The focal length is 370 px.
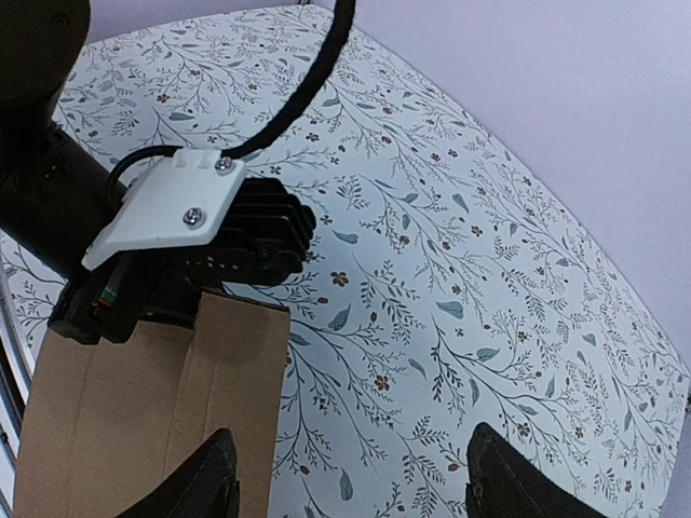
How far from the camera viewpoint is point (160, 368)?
0.217m

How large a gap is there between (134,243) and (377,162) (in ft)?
1.232

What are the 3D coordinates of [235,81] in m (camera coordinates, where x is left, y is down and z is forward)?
(0.157, -0.248, 0.466)

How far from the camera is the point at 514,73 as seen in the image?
0.515 metres

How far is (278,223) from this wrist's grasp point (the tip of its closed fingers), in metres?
0.072

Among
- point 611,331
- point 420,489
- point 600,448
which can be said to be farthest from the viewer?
point 611,331

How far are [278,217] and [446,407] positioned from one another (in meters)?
0.268

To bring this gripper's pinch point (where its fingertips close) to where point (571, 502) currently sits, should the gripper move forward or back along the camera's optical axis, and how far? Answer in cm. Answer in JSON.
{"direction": "back", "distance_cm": 4.2}

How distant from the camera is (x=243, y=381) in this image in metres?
0.168

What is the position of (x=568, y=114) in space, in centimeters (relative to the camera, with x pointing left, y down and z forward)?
(-35.0, -22.4, 48.1)

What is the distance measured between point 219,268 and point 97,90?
457mm

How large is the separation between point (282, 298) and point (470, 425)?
8.25 inches

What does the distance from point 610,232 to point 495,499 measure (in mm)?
602

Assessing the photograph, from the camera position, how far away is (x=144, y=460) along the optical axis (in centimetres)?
18.8

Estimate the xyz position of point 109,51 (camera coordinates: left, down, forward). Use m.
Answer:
(0.377, -0.326, 0.437)

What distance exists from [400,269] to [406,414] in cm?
14.7

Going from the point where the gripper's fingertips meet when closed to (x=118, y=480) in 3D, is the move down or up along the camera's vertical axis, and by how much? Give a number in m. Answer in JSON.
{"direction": "down", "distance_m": 0.094}

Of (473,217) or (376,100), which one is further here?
(376,100)

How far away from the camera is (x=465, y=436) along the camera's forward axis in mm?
298

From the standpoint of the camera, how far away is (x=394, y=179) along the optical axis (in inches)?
17.54

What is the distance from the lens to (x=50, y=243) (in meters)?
0.124

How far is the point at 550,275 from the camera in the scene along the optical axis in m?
0.445

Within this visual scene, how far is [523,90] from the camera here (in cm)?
51.9

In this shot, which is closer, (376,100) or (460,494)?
(460,494)

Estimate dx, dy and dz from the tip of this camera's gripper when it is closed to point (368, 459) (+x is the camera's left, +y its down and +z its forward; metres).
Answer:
(-0.016, 0.110, 0.172)

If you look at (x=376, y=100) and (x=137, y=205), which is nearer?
(x=137, y=205)

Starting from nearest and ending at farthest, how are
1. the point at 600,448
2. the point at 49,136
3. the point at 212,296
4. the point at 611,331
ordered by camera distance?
the point at 49,136 → the point at 212,296 → the point at 600,448 → the point at 611,331
